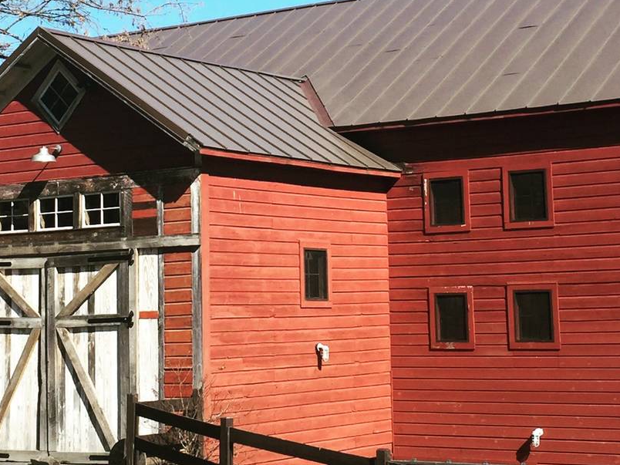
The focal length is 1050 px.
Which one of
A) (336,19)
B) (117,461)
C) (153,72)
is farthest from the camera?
(336,19)

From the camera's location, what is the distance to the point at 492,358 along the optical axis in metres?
16.5

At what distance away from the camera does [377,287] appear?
56.1 feet

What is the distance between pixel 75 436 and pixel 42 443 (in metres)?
0.62

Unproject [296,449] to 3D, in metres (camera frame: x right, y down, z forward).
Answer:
(-0.13, 2.10, 10.21)

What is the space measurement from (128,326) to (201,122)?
2975 millimetres

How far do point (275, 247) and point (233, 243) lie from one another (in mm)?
878

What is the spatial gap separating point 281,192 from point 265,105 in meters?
2.19

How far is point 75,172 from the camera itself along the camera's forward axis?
15.1m

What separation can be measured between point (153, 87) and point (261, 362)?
4.23 metres

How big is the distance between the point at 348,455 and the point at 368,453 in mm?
7430

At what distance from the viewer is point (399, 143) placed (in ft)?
57.2

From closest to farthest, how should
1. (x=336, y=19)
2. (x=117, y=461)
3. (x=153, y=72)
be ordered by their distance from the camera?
(x=117, y=461) < (x=153, y=72) < (x=336, y=19)

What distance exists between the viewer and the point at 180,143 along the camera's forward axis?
13759 mm

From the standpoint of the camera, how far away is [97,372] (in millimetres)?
14650

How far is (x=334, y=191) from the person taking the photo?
643 inches

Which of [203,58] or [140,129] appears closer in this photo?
[140,129]

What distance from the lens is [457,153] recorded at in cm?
1693

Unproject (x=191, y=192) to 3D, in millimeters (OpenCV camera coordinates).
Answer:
(-1592, -539, 14174)

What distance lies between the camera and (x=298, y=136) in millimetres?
16326

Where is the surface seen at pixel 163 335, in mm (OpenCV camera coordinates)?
(-1986, 1397, 14246)

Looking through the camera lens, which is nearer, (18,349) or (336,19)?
(18,349)

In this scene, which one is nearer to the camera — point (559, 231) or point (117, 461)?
point (117, 461)
